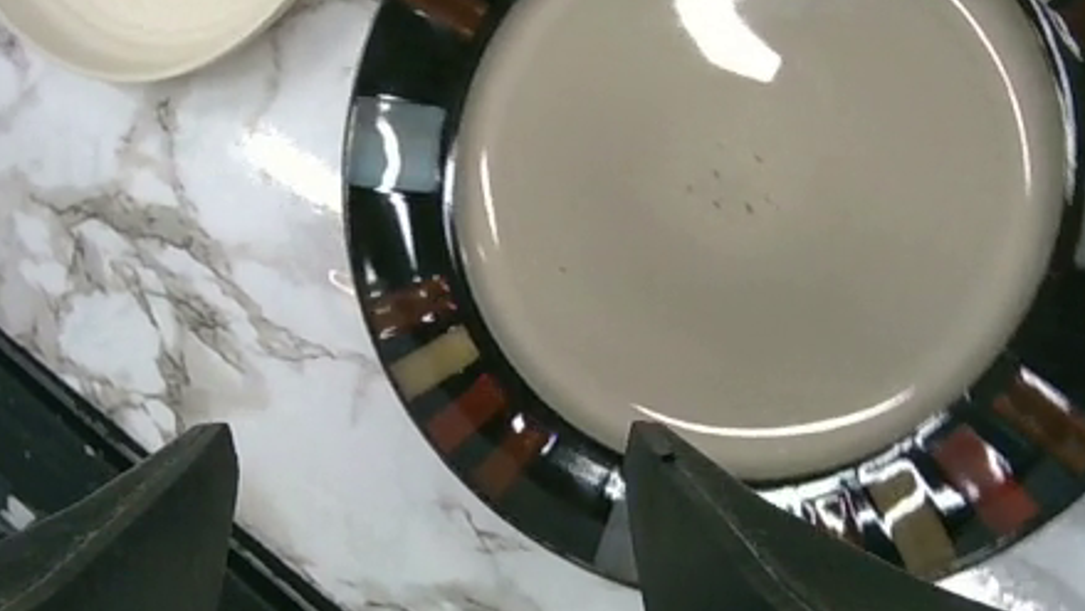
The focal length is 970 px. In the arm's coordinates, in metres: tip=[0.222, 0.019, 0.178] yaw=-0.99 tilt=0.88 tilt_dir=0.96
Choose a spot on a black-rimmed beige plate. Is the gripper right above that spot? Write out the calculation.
Black-rimmed beige plate: pixel (797, 115)
Where the gripper would land: (649, 353)
Gap right in the image ≈ 0.040 m
Gap up in the image ≈ 0.065 m
Image right, in the arm's axes = (cos(yaw), sin(yaw)) = (cos(-0.99), sin(-0.99)) = (0.549, -0.836)
Image up, in the arm's axes = (-sin(yaw), cos(yaw)) = (0.836, 0.549)
Move = gap right · image right + gap up · image up = 0.040 · (0.549, -0.836) + 0.065 · (0.836, 0.549) = (0.076, 0.002) m
Goal = tip + move = (0.222, 0.019) + (0.076, 0.002) = (0.298, 0.021) m
Length of the move = √(0.076² + 0.002²) = 0.076 m
Lined up (within 0.02 m)? 0.076 ≥ 0.02, so no
